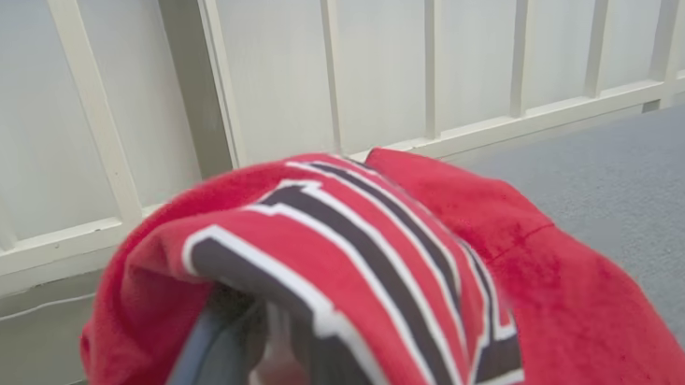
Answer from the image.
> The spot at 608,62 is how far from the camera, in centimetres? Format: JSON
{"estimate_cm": 109}
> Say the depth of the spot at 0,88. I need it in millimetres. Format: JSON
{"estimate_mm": 772}
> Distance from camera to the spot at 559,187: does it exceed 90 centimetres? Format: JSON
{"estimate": false}
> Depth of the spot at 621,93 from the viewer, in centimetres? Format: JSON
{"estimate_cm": 105}
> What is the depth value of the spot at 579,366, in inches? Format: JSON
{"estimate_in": 10}
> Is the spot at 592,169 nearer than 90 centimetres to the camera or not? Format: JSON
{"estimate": true}
